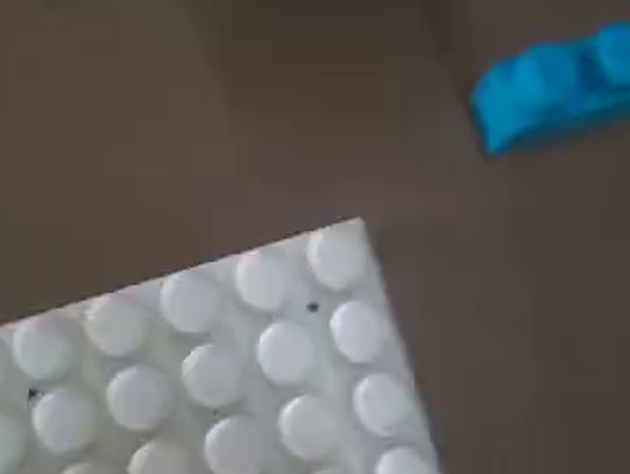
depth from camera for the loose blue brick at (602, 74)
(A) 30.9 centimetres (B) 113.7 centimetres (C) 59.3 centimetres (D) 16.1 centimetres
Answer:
A
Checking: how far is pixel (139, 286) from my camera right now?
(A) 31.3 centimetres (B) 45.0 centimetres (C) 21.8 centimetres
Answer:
A
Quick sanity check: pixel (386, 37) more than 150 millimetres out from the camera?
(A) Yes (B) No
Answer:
A
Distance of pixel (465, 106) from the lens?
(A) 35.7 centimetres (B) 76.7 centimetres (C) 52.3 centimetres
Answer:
A
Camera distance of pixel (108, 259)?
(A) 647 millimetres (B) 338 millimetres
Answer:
B
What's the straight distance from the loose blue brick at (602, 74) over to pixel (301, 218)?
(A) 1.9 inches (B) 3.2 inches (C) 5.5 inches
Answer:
C
